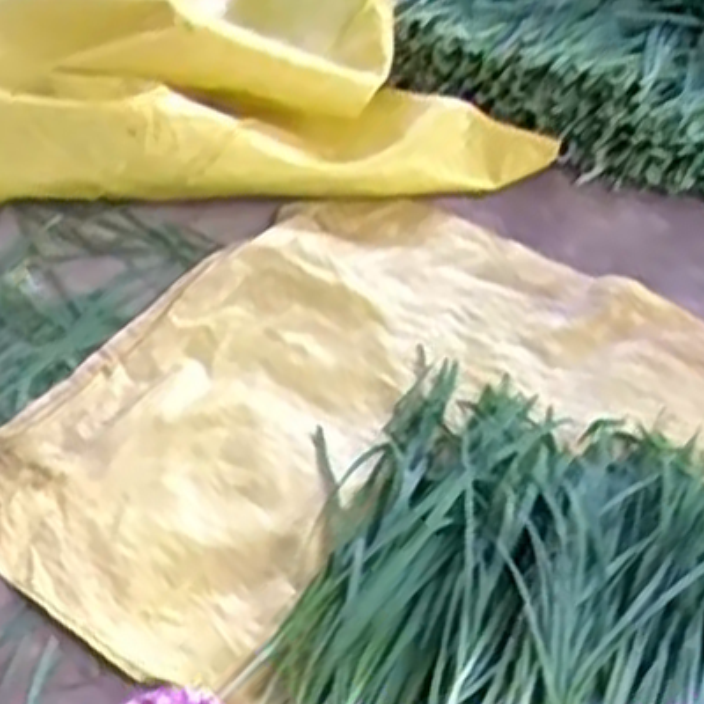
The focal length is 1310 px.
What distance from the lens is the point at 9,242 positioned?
118.9 centimetres

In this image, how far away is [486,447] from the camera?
3.265 feet

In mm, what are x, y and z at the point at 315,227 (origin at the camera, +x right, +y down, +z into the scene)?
(-33, -115, 1230)

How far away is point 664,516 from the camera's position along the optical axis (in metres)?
0.910

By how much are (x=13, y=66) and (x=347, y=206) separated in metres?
0.356

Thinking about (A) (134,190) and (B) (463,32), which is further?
(B) (463,32)

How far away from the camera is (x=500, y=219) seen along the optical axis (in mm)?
1249

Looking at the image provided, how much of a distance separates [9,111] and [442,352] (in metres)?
0.435

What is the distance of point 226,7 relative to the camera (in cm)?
138.4

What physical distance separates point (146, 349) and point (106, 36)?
13.71 inches

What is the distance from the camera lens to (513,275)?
1199mm

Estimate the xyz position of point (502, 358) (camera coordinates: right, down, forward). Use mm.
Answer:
(130, 6, 1128)

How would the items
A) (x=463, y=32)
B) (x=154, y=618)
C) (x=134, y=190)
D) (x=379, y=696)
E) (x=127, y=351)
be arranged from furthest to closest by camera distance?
(x=463, y=32)
(x=134, y=190)
(x=127, y=351)
(x=154, y=618)
(x=379, y=696)

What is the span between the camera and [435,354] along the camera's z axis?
3.617ft

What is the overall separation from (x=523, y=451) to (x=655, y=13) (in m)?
0.570

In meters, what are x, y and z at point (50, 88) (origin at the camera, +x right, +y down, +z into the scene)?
(-0.284, -0.247, 1.257)

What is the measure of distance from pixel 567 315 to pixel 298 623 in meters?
0.419

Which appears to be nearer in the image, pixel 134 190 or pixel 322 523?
pixel 322 523

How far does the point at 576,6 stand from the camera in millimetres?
1341

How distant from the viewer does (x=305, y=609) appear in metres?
0.895

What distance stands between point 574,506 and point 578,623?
11.0 centimetres

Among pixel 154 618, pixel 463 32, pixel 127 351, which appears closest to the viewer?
pixel 154 618

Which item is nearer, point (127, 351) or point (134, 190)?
point (127, 351)
